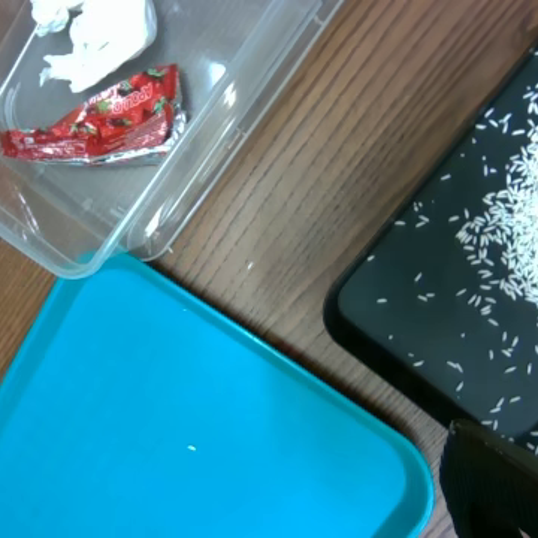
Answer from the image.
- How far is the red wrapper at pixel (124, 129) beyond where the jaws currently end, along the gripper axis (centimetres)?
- 26.3 centimetres forward.
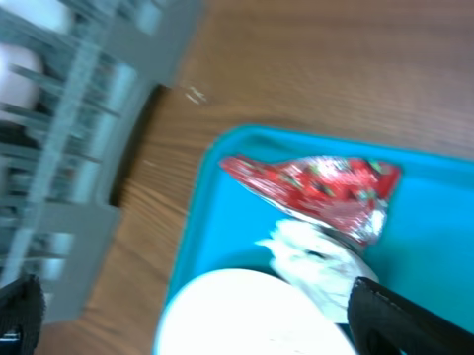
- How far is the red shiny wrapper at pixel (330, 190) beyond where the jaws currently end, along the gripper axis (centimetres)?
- 13.9 centimetres forward.
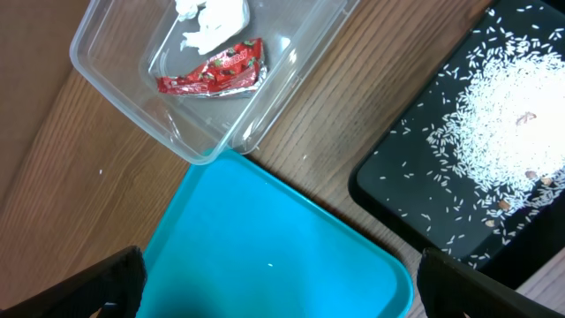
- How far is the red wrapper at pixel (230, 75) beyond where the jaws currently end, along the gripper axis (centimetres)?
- 26.4 centimetres forward.
